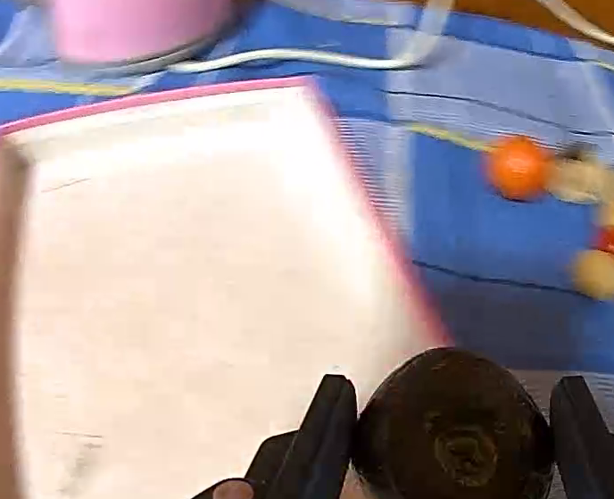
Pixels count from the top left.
> How much more remote from the camera is the surface at column 89, row 85 than the pink-rimmed tray located at column 170, row 247?
around 87 mm
> Farther one, the surface at column 402, row 38 or the dark round fruit located at column 453, row 448?
the surface at column 402, row 38
> Camera-wise, the surface at column 579, row 101 or the surface at column 265, row 158, which is closer?
the surface at column 265, row 158
> What's the camera depth reading for the surface at column 190, row 247?
around 256 mm
> which one is more distant the surface at column 599, row 257 or the surface at column 407, row 198
the surface at column 407, row 198
> Not the pixel distance, the real one: how far is the surface at column 265, row 158 from the dark round fruit located at column 453, row 448?
around 229 mm
